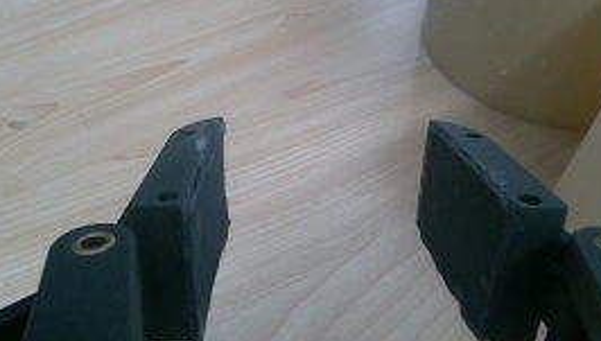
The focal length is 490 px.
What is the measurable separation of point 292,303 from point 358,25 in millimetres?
179

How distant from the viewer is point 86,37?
28.3 centimetres

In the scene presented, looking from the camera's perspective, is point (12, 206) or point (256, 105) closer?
point (12, 206)

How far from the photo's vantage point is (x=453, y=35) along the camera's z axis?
0.25 m

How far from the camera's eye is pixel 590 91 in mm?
224

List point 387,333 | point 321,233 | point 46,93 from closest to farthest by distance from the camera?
1. point 387,333
2. point 321,233
3. point 46,93

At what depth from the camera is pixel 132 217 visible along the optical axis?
0.236 ft

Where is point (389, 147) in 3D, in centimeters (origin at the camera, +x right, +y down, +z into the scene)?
(4.2, -1.1, 23.6)

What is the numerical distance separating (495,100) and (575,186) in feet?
0.29

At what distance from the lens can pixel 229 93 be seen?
0.840 feet

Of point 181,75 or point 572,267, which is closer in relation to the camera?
point 572,267

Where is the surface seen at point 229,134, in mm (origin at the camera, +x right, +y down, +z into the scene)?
(-35, -18, 239)

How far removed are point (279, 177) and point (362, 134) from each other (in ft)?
0.16

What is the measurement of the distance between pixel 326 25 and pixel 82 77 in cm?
14.4

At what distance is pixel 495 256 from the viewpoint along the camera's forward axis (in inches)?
3.01

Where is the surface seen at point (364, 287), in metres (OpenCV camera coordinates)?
(0.024, 0.045, 0.192)

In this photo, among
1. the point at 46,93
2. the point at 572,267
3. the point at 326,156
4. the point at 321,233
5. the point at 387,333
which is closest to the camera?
the point at 572,267

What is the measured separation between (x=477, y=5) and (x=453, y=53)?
1.32 inches

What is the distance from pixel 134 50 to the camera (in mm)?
276

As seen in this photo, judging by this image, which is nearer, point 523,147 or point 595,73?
point 595,73

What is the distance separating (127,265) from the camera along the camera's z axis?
6.3cm

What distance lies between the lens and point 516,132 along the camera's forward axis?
24.4 centimetres

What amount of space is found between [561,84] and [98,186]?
21.4 centimetres
